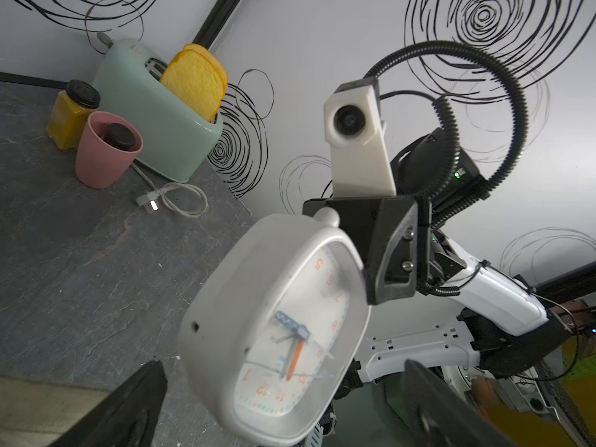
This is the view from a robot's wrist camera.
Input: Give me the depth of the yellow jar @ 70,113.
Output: 37.7 cm
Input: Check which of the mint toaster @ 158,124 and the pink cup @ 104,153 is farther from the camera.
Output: the mint toaster
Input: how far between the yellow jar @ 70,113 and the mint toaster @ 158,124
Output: 12.9 cm
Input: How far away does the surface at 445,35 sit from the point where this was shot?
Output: 56.9 cm
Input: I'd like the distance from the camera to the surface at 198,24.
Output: 65.7 cm
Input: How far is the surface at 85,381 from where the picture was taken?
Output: 28.5 cm
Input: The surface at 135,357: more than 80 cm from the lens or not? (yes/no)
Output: no
